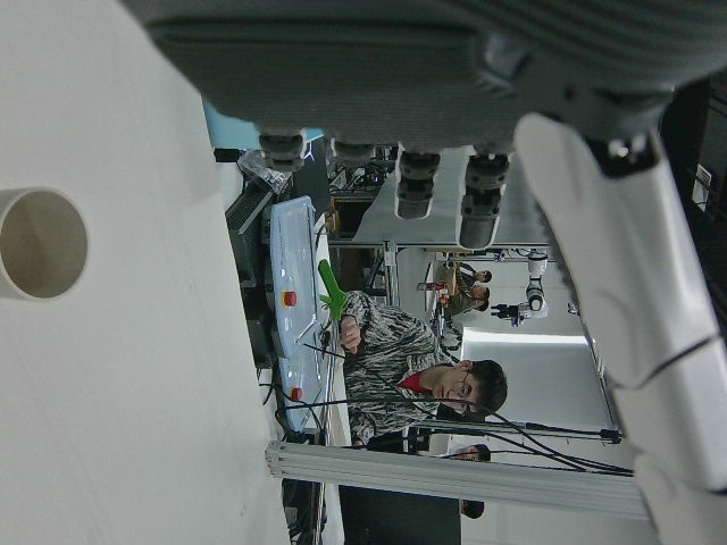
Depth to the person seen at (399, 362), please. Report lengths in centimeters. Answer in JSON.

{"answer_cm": 200.1}

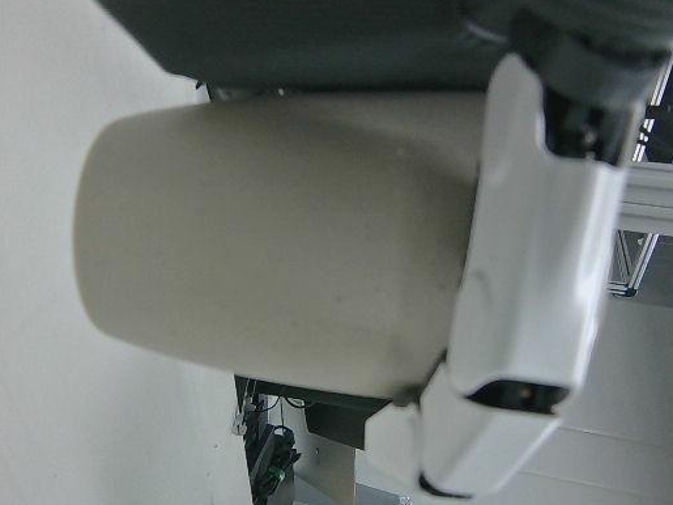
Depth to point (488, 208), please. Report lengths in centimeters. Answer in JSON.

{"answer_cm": 8.4}

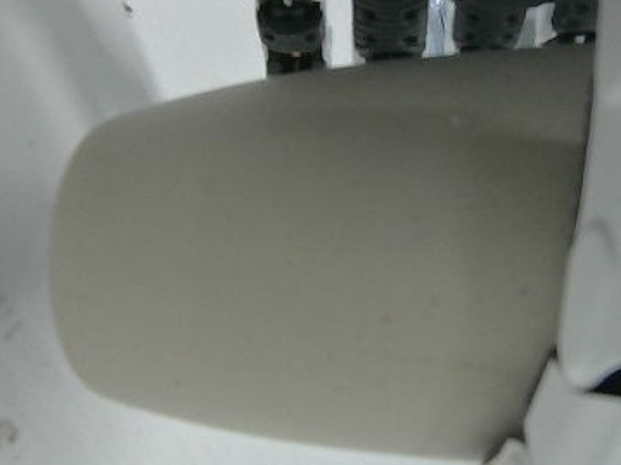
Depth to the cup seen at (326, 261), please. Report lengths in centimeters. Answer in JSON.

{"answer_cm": 11.5}

